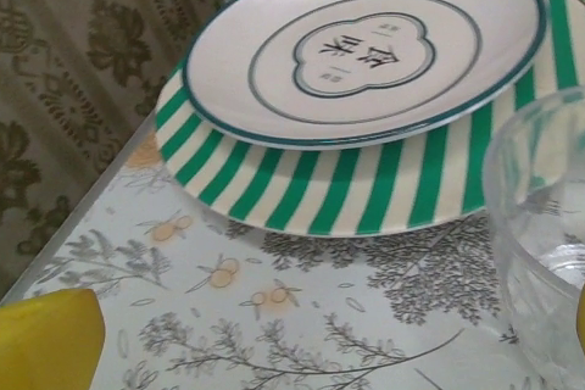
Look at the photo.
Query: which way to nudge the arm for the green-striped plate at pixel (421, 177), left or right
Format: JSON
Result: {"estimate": "right"}
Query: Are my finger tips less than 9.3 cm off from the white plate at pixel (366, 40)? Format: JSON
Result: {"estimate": false}
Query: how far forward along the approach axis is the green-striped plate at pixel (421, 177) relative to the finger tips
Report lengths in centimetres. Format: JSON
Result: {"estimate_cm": 10.7}
